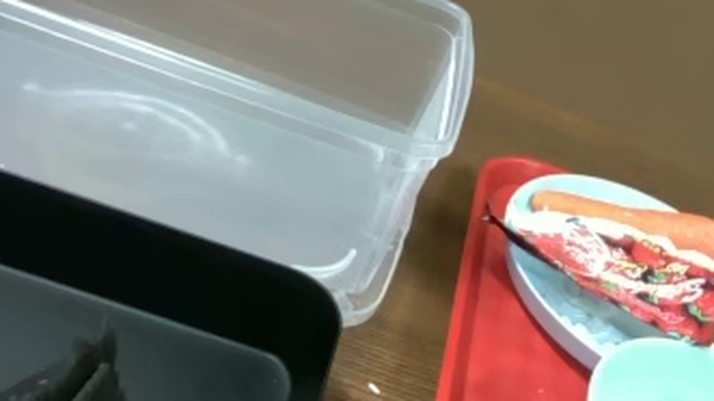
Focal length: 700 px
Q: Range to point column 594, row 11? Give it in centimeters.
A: 55.9 centimeters.
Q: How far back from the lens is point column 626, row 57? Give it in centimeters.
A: 57.3 centimeters.
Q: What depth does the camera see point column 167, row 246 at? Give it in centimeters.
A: 29.7 centimeters.
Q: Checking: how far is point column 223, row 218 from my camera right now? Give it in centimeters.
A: 32.7 centimeters.
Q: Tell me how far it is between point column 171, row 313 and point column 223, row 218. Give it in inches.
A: 1.8 inches.
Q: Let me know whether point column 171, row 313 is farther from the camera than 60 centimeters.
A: No.
